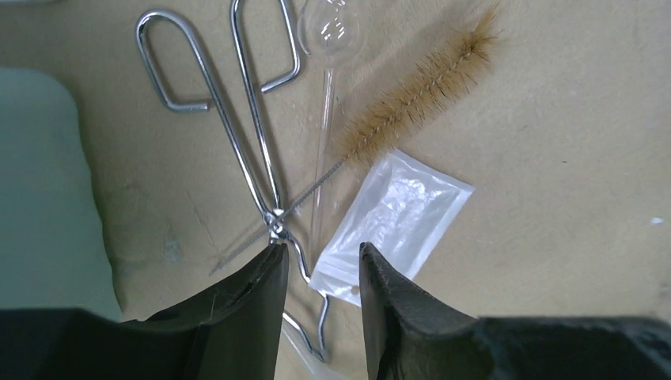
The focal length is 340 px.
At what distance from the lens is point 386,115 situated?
0.582 ft

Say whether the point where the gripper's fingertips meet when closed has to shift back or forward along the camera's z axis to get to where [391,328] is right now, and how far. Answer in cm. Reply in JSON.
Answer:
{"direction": "back", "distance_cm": 8.4}

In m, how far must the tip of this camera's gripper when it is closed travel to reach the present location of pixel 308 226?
0.06

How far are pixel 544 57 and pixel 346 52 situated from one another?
0.316 ft

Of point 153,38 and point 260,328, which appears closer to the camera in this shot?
point 260,328

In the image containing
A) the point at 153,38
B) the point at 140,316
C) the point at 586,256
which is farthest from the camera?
the point at 140,316

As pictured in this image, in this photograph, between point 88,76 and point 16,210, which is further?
point 88,76

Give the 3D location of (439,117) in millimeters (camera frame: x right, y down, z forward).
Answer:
(52, -39, 177)

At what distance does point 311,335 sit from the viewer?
239mm

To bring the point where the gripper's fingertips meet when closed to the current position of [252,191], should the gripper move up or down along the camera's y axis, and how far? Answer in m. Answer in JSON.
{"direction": "up", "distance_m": 0.026}

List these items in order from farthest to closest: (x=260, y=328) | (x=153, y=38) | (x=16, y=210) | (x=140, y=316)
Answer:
(x=140, y=316), (x=153, y=38), (x=16, y=210), (x=260, y=328)

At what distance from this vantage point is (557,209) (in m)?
0.20

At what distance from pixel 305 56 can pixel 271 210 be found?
87mm

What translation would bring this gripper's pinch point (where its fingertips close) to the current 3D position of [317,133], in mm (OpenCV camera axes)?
(-4, -57, 34)

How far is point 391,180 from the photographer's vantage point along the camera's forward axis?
7.33 inches

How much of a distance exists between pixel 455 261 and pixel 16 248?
0.21m

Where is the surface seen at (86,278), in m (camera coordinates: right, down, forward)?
(-0.133, 0.044, 0.176)

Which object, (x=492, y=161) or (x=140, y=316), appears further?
(x=140, y=316)

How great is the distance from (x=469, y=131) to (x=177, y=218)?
17.5 centimetres

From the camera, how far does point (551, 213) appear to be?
0.649ft

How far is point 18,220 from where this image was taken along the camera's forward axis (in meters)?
0.13

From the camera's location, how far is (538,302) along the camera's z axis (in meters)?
0.22

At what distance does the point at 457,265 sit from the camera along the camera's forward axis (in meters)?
0.21

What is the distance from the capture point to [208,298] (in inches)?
3.29

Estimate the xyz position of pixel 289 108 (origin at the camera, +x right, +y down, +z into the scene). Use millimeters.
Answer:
(-27, -44, 177)

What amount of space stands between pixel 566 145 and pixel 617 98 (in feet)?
0.10

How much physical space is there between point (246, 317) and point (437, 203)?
0.14m
